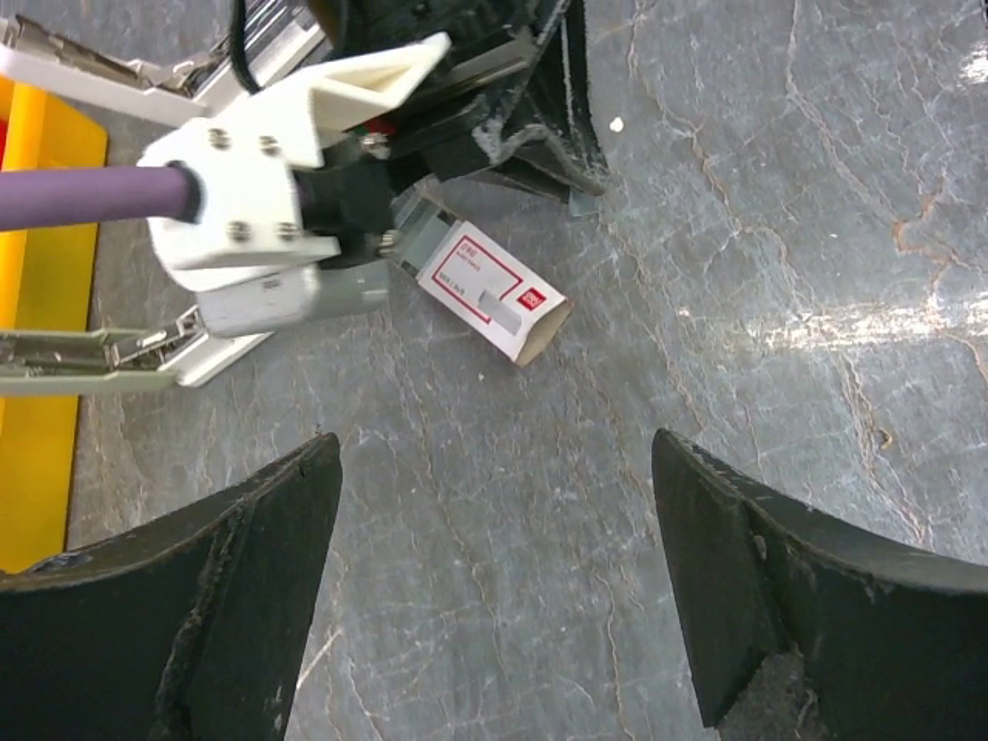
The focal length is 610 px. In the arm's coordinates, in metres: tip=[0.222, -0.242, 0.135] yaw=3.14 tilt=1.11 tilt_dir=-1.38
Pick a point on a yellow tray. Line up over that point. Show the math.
Yellow tray: pixel (47, 263)
Where the gripper would land: (601, 470)
Offset right in the image ≈ -0.313 m
Offset up in the image ≈ 0.125 m
Image right, in the arm's axes = (cos(yaw), sin(yaw)) = (cos(3.14), sin(3.14)) = (-1.000, 0.002)
Image up, in the arm's axes = (-sin(yaw), cos(yaw)) = (-0.002, -1.000)
Move = offset right × image right + offset up × image up = -0.313 × (-1.000, 0.002) + 0.125 × (-0.002, -1.000) = (0.313, -0.126) m
Goal = tip + move = (0.222, -0.242) + (0.313, -0.126) = (0.535, -0.368) m
Distance to move = √(0.313² + (-0.126)²) = 0.337 m
Lined up before the move (within 0.02 m)? 0.337 ≥ 0.02, so no
